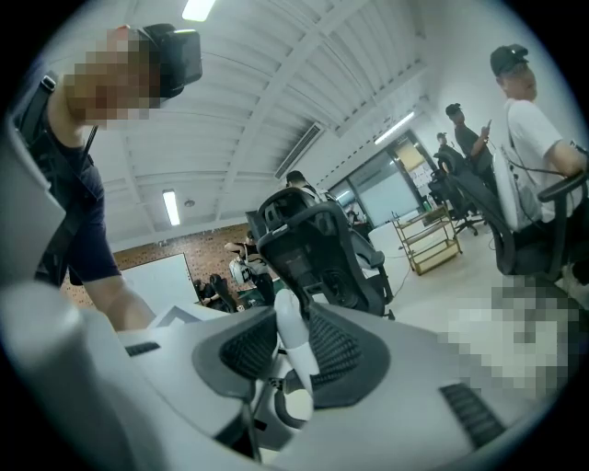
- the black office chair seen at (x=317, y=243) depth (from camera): 2.1ft
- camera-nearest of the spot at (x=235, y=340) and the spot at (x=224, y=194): The spot at (x=235, y=340)
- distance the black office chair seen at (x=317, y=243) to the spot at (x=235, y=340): 1.9ft
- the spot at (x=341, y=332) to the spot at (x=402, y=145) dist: 16.8ft
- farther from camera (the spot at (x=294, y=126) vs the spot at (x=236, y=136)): The spot at (x=294, y=126)
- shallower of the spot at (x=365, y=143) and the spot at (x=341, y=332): The spot at (x=341, y=332)
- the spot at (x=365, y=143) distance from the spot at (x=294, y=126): 8.6ft
